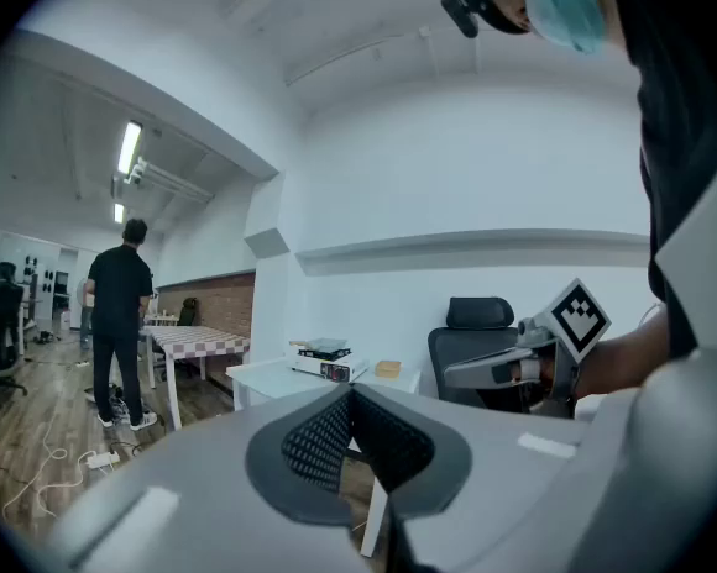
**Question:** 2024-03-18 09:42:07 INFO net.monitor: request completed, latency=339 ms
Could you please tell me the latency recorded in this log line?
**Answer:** The recorded latency is 339 ms.

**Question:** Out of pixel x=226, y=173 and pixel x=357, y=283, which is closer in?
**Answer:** Pixel x=357, y=283.

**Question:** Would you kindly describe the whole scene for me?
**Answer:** This is a bright indoor workspace with white walls and a wood-look floor, seen through a wide-angle lens. A person in dark clothes stands on the left near a table with a checked cover, and another person wearing a face mask is close by on the right. White tables, an office chair and some cables on the floor can also be seen.

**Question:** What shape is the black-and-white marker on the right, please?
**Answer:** Square

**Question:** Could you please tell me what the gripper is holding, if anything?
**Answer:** Nothing that can be seen

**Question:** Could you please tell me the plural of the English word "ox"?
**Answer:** Oxen

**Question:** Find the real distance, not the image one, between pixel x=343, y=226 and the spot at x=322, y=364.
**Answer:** 83.1 cm.

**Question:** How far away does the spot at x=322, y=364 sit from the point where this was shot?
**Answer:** 74.8 cm.

